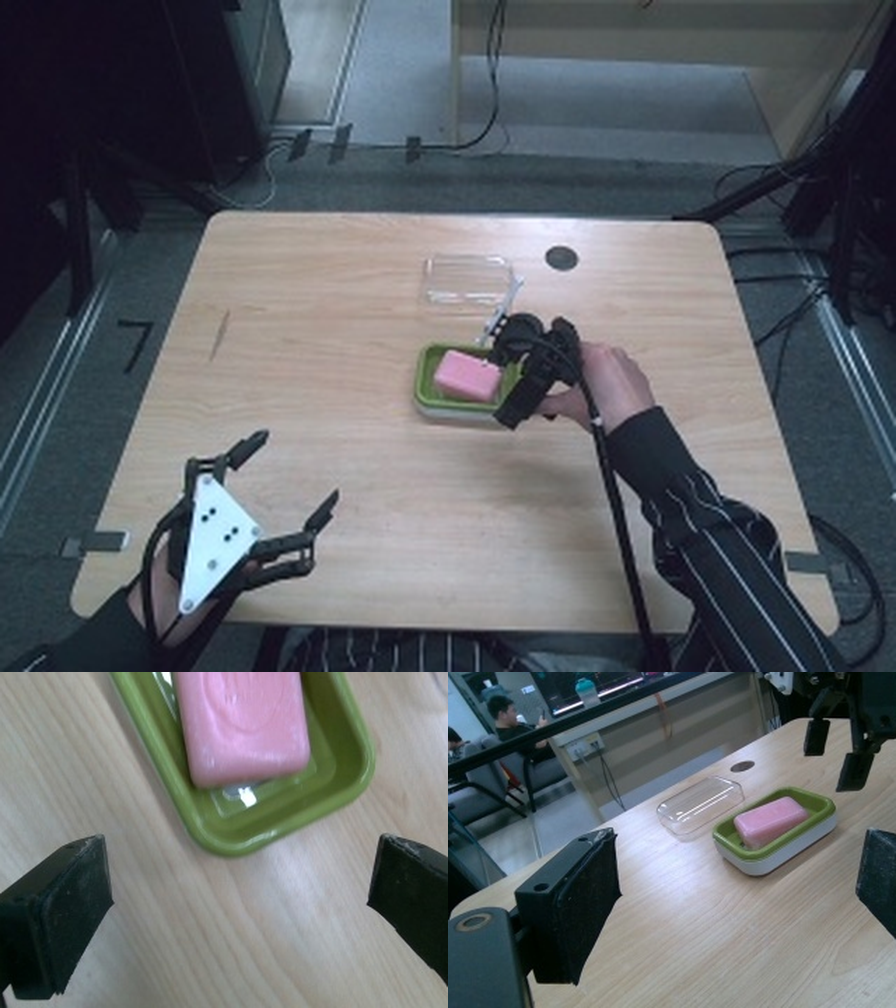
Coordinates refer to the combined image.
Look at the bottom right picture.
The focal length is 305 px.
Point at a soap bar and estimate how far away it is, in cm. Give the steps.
Location: (770, 819)
Endpoints: (740, 835), (799, 806)
Apparent size = sqrt((799 - 740)^2 + (835 - 806)^2) = 66 px
Actual size: about 7.6 cm
Distance from the camera = focal length * actual size / apparent size = 305 * 7.6 / 66 = 35.1 cm
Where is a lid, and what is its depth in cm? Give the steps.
Location: (700, 804)
Endpoints: (663, 824), (736, 783)
Apparent size = sqrt((736 - 663)^2 + (824 - 783)^2) = 84 px
Actual size: about 14.4 cm
Distance from the camera = focal length * actual size / apparent size = 305 * 14.4 / 84 = 52.3 cm
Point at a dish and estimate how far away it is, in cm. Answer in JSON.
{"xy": [788, 843], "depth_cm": 32.2}
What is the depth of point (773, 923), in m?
0.276
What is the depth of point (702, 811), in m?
0.481
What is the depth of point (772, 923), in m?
0.277
